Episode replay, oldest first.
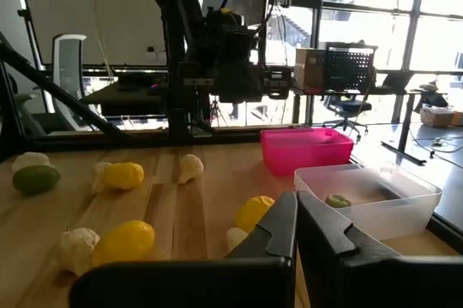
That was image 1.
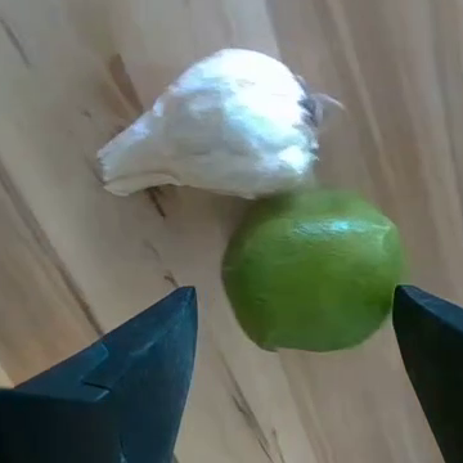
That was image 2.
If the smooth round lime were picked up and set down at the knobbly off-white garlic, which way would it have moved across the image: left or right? Left
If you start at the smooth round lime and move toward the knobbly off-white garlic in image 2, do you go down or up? Up
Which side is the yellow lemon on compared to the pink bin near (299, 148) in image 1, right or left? Left
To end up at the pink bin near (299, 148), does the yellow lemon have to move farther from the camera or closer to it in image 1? Farther
